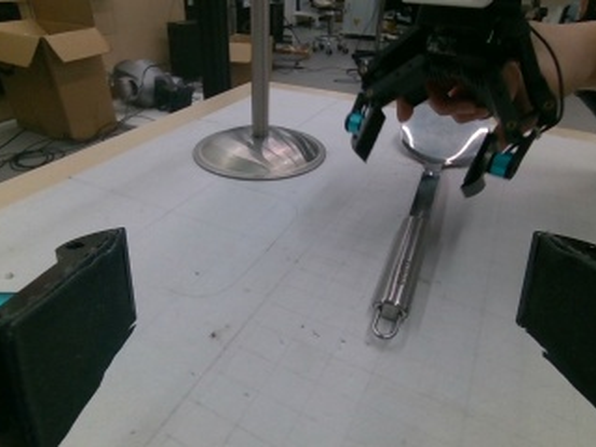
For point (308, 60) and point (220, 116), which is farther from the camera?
point (308, 60)

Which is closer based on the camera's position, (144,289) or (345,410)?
(345,410)

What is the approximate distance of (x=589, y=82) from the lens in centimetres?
31.1

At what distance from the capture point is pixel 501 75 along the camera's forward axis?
0.258 m

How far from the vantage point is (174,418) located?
18.9 cm

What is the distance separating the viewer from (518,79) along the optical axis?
259mm

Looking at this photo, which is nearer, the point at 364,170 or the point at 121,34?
the point at 364,170

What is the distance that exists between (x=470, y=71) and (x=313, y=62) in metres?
3.695

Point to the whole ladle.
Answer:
(405, 256)

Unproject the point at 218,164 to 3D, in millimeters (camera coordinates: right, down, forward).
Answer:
(-83, -61, 421)

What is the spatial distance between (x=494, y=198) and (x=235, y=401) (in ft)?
1.020

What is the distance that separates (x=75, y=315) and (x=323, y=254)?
245 millimetres

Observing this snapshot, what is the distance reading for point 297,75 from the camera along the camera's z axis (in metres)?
3.244

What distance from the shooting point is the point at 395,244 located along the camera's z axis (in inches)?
11.89

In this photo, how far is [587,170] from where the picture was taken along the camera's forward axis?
0.455 m

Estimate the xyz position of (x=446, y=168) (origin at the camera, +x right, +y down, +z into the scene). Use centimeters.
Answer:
(16.1, -6.0, 44.6)

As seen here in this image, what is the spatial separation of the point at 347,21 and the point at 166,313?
4.288 m

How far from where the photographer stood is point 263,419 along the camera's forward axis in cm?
19.1
